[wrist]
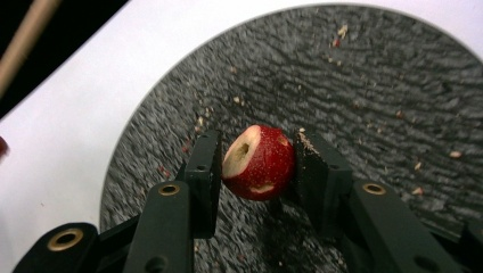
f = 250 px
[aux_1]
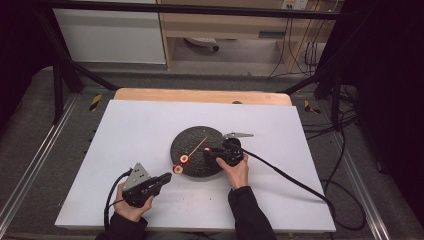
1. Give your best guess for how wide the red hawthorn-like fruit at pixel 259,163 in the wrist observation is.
approx. 2.6 cm
